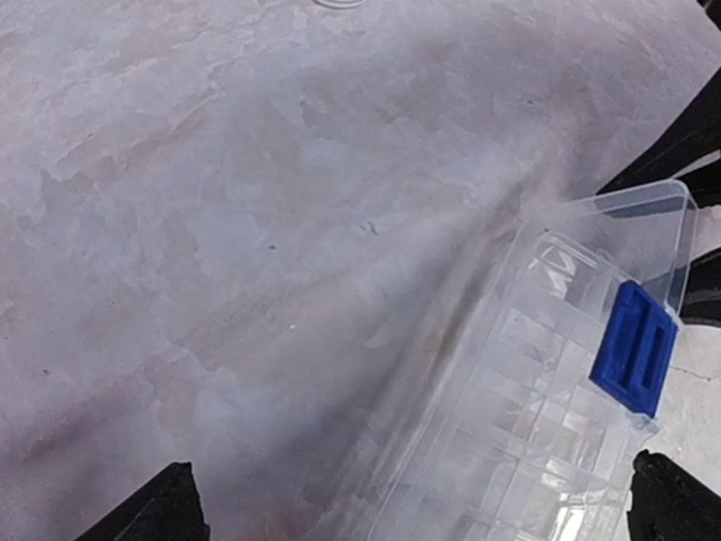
Which vertical direction in the image should the gripper move in to avoid contact with the blue latch at (632, 362)?
Answer:
down
Tell me: does a rightward step of the gripper take it away from the blue latch at (632, 362)? Write 1 for yes and 0 for no.
Answer:
0
